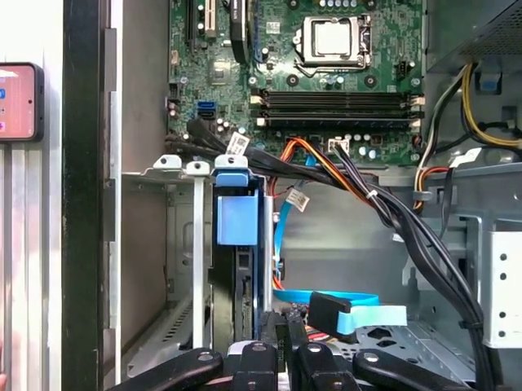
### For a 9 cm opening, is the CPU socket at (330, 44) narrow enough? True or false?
True

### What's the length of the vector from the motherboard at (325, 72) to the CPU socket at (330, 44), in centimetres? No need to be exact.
Close to 3 cm.

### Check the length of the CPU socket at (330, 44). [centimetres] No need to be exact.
around 7 cm

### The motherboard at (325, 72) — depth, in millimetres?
Roughly 311 mm from the viewpoint.

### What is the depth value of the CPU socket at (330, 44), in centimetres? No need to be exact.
Depth: 31 cm.

